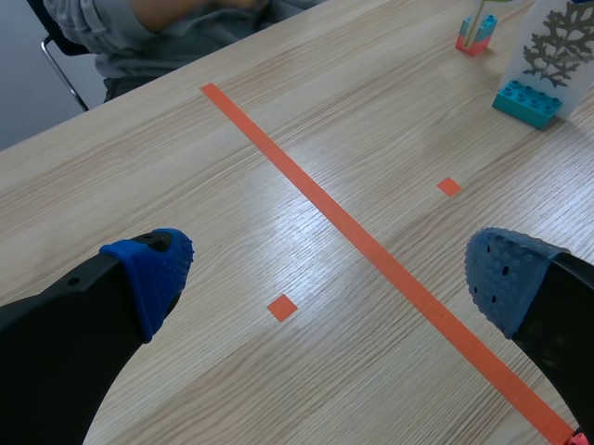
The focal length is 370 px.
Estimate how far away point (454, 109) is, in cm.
44.7
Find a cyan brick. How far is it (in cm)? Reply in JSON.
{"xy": [527, 102], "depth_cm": 41.8}
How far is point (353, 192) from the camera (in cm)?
38.9
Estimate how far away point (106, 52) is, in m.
0.664
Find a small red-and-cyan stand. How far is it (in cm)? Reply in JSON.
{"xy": [476, 32], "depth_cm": 48.6}
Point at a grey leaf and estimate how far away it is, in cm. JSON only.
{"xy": [549, 51], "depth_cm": 38.7}
